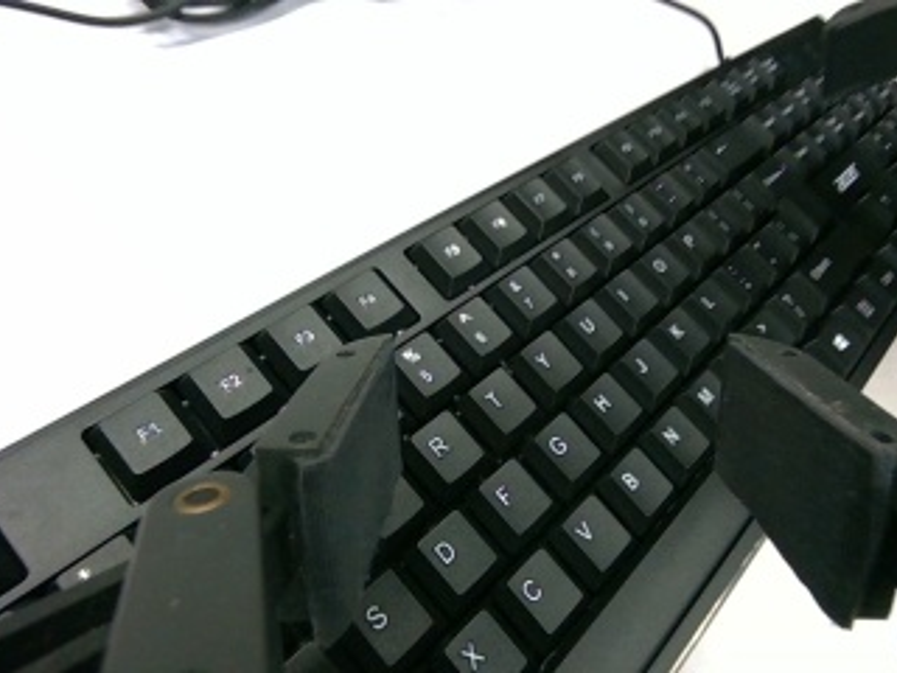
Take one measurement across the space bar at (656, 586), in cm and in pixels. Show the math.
Actual size: about 1.6 cm
Edge pixels: (634, 569), (685, 609)
Size in the image = sqrt((685 - 634)^2 + (609 - 569)^2) = 65 px
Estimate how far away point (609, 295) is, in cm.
18.0
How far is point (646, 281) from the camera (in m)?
0.189
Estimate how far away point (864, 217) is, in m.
0.247
